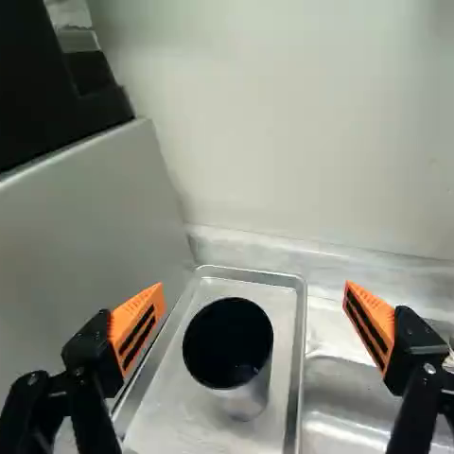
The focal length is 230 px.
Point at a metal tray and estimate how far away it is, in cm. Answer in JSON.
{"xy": [165, 413], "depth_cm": 30.9}
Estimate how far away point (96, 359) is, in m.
0.104
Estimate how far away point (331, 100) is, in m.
0.281
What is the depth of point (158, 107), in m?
0.346
